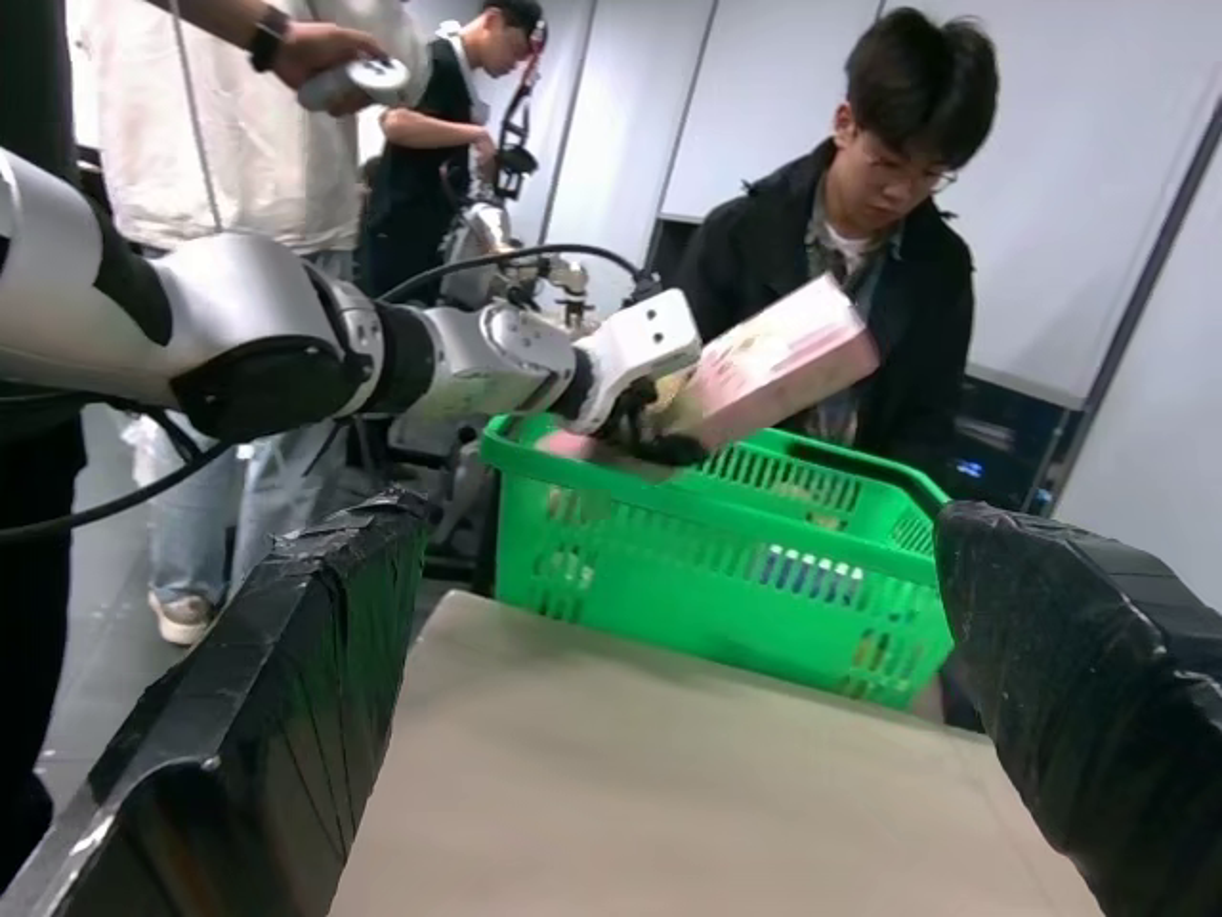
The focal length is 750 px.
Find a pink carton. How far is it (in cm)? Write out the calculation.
Location: (774, 360)
Endpoints: (663, 434), (859, 316)
Apparent size = √((859 - 663)² + (434 - 316)²) = 229 px
True size ≈ 15.0 cm
Distance = focal length · true size / apparent size = 750 · 15.0 / 229 = 49.1 cm
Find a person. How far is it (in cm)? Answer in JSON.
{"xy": [900, 228], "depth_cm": 92.5}
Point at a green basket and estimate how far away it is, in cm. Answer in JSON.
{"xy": [762, 556], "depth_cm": 54.2}
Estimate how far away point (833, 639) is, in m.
0.555
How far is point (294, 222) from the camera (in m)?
1.195
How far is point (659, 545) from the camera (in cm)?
54.0
